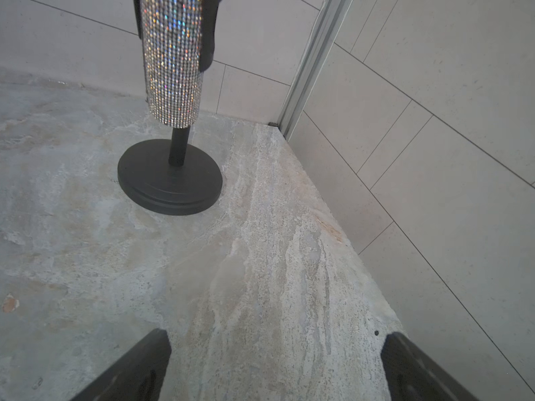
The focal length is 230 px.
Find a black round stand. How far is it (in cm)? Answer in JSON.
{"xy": [169, 176], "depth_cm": 25.6}
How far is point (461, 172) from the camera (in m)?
0.26
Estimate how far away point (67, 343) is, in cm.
14.9
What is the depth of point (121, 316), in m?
0.17
